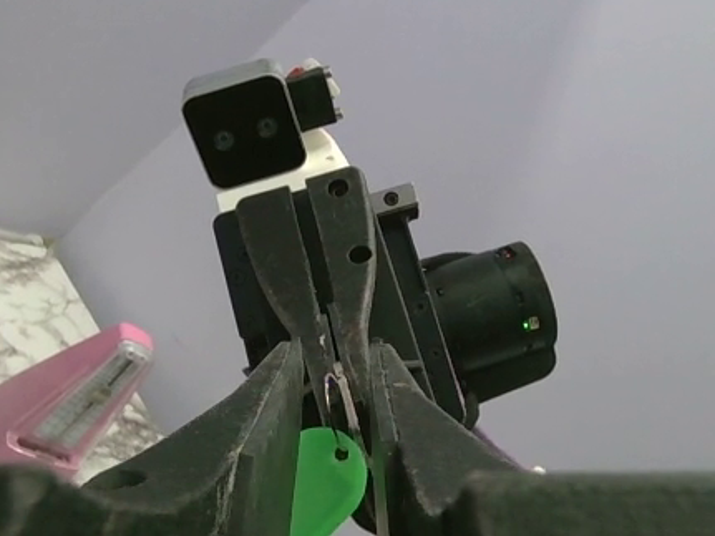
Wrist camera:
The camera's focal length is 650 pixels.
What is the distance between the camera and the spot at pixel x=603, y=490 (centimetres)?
3.2
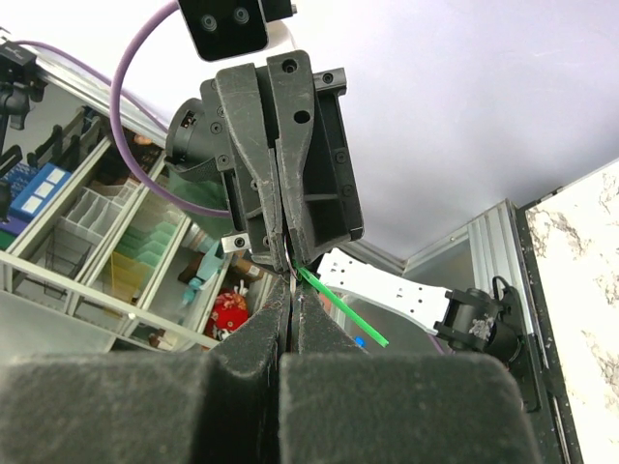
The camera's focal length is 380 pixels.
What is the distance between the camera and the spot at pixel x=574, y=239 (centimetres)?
58.4
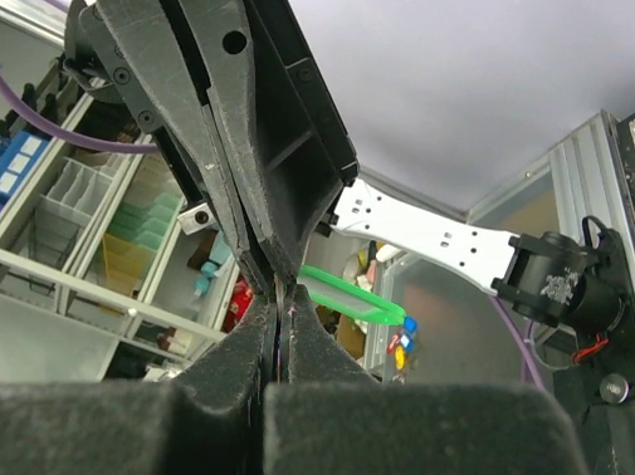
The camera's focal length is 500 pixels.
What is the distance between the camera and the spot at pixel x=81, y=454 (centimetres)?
3.1
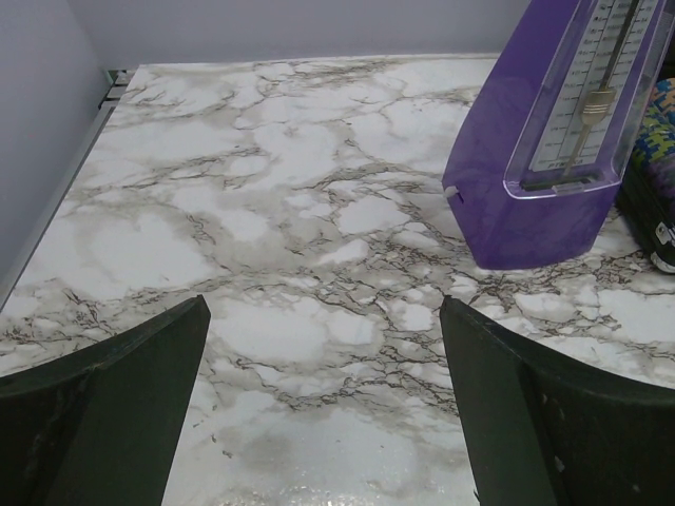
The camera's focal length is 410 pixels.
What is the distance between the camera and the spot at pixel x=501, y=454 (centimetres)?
9.5
